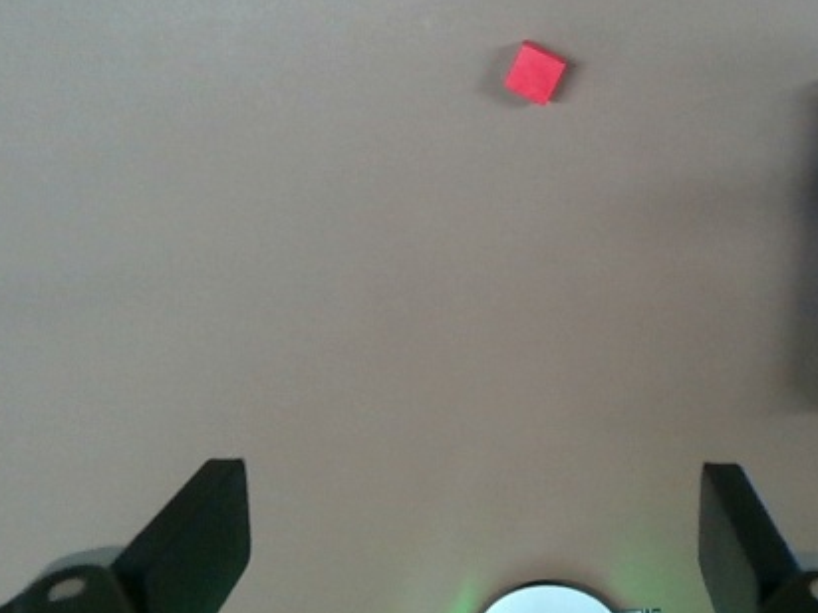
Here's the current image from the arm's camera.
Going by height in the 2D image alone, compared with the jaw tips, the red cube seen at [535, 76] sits higher.
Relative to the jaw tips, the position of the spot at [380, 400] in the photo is higher.
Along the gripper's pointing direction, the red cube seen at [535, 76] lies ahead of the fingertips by 16 in.
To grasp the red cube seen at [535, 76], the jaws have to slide right.
